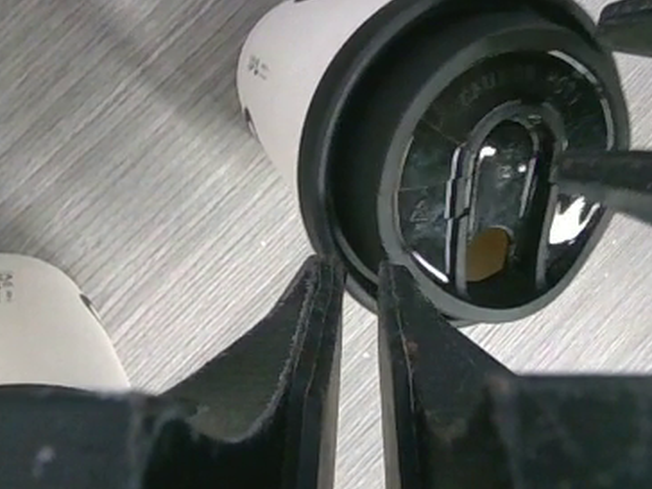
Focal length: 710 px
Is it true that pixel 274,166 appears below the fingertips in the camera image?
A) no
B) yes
A)
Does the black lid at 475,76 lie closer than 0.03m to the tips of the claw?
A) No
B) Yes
A)
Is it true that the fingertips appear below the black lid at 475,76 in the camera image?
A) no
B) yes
B)
